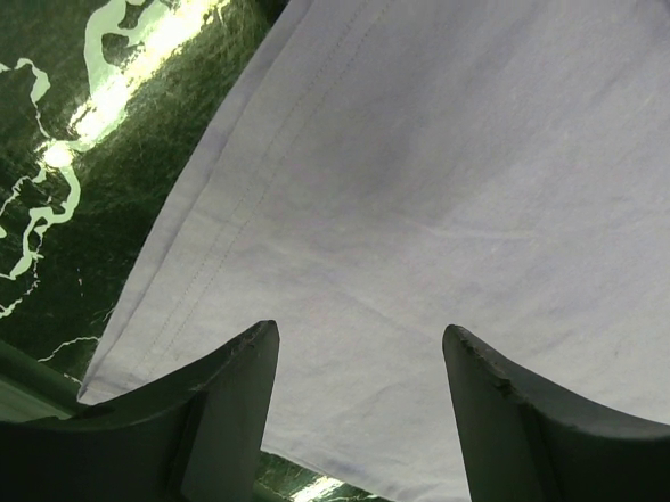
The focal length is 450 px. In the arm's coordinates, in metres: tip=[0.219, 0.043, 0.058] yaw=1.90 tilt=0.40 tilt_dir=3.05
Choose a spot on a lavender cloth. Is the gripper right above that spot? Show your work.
Lavender cloth: at (505, 167)
Spot straight below the gripper: (342, 265)
Error right in the image: about 0.064 m
Error up in the image: about 0.043 m
Image right, in the arm's axes = (cos(yaw), sin(yaw)) = (cos(1.90), sin(1.90)) = (-0.323, 0.946)
Image up, in the arm's axes = (-sin(yaw), cos(yaw)) = (-0.946, -0.323)
Move = error right * image right + error up * image up = 0.064 * (-0.323, 0.946) + 0.043 * (-0.946, -0.323) = (-0.061, 0.047) m
New position = tip + move = (0.219, 0.043) + (-0.061, 0.047) = (0.158, 0.090) m
Length of the move = sqrt((-0.061)^2 + 0.047^2) = 0.077 m
Lined up (within 0.02 m)? 0.077 >= 0.02, so no
